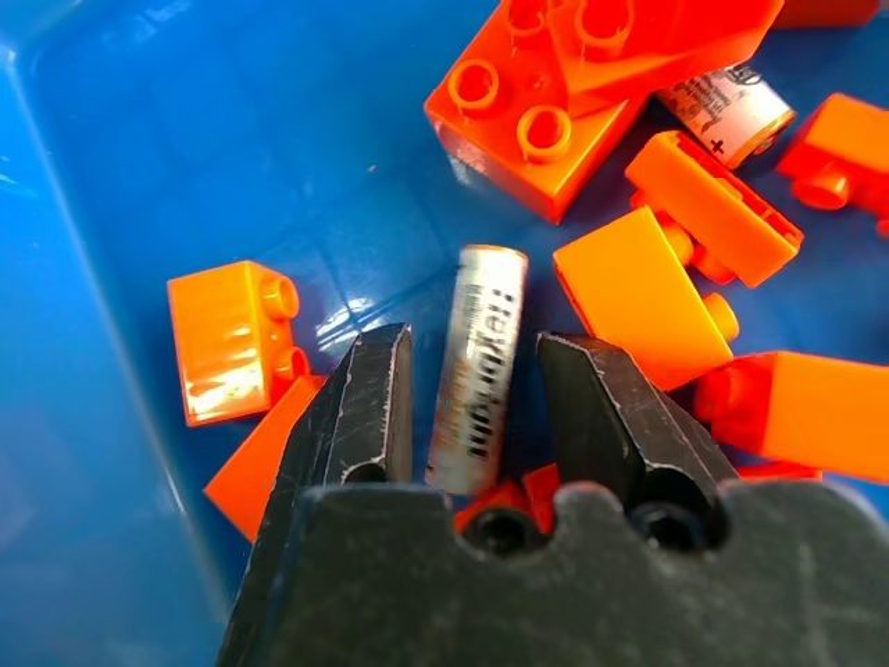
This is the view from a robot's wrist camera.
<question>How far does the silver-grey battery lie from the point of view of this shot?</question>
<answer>99 mm</answer>
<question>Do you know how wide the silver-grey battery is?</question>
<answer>13 mm</answer>
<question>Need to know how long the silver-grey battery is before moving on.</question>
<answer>46 mm</answer>
